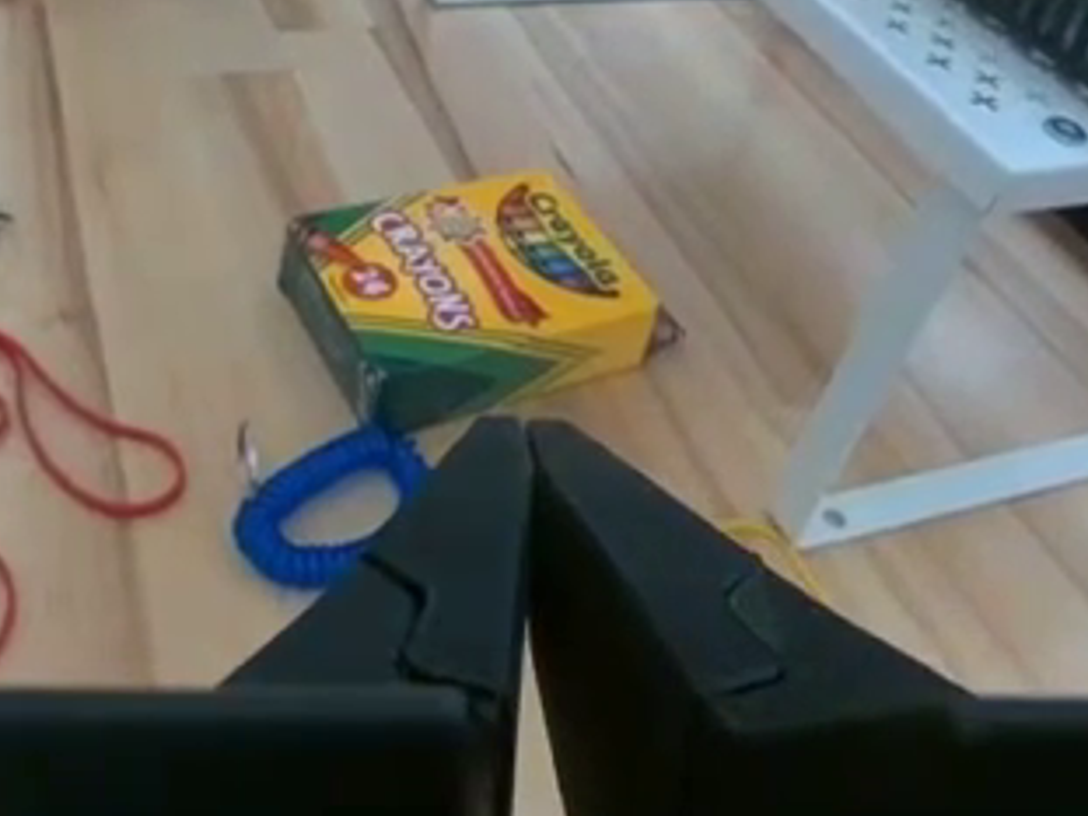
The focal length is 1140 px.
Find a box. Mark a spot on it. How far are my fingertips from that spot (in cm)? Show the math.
Where the fingertips would meet: at (545, 466), depth ≈ 10.9 cm
Box: at (467, 295), depth ≈ 33.9 cm
Ahead = object depth − fingertip depth = 33.9 − 10.9 = 23.0 cm
Right of the fingertips ≈ -0.1 cm
Down from the fingertips ≈ -1.2 cm
Distance = √(ahead² + right² + down²) = √(23.0² + (-0.1)² + (-1.2)²) = 23.0 cm
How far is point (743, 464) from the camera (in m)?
0.342
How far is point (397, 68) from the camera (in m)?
0.480
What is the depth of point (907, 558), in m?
0.325
